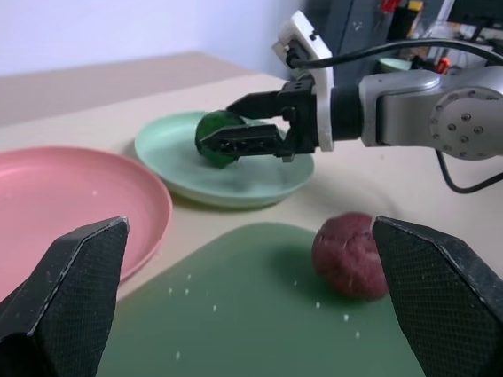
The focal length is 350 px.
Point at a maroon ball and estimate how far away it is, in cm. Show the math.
Position in the image: (346, 258)
Edge pixels: (337, 218), (355, 296)
Size in pixels = sqrt((355 - 337)**2 + (296 - 218)**2) = 80 px
Physical size ~ 5.2 cm
Depth = focal length * physical size / size in pixels = 350 * 5.2 / 80 = 22.8 cm
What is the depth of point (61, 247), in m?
0.073
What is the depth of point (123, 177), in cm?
32.7
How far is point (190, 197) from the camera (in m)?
0.313
